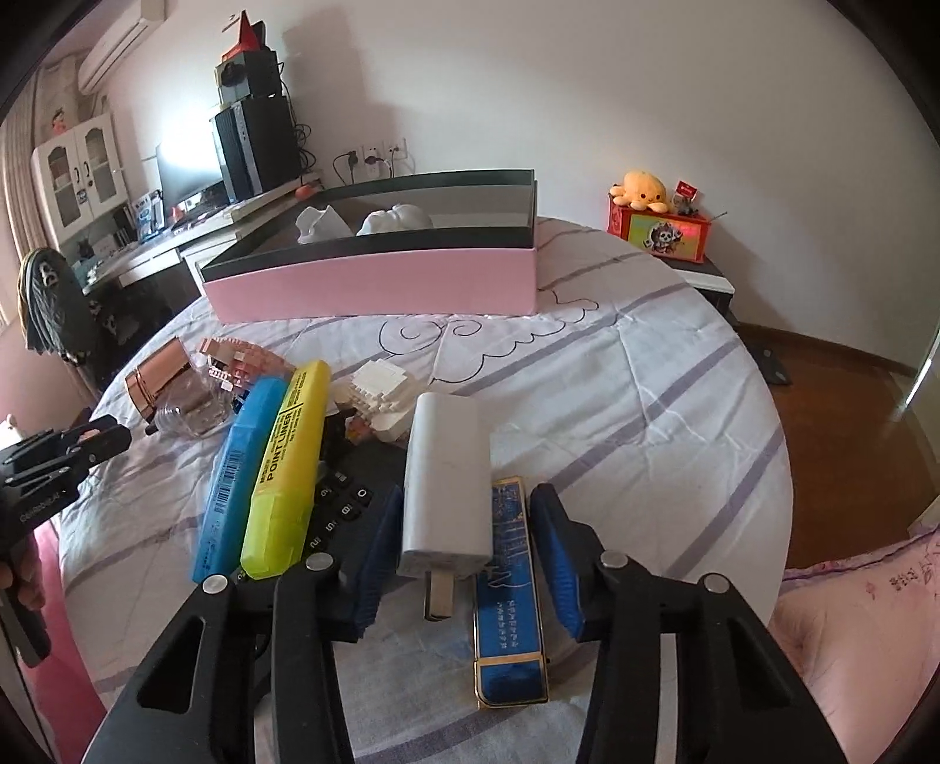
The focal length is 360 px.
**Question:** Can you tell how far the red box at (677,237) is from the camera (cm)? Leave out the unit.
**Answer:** 92.6

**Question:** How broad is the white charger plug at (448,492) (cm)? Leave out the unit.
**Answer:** 2.4

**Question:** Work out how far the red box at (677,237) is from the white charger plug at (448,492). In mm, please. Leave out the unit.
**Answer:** 1211

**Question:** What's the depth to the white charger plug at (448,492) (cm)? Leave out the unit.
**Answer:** 9.9

